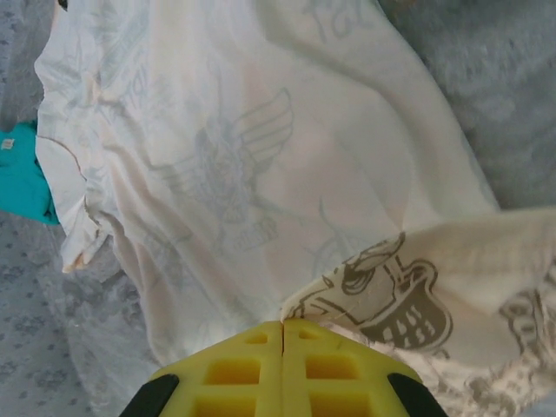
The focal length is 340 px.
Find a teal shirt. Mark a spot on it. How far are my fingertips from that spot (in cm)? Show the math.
Where the fingertips would meet: at (283, 337), depth ≈ 9.3 cm
Teal shirt: at (26, 195), depth ≈ 51.2 cm
Ahead = object depth - fingertip depth = 51.2 - 9.3 = 41.9 cm
Right of the fingertips ≈ -38.7 cm
Down from the fingertips ≈ -5.5 cm
Straight-line distance = sqrt(ahead^2 + right^2 + down^2) = sqrt(41.9^2 + (-38.7)^2 + (-5.5)^2) = 57.3 cm
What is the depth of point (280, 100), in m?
0.231
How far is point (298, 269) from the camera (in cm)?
25.3
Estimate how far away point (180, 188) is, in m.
0.320
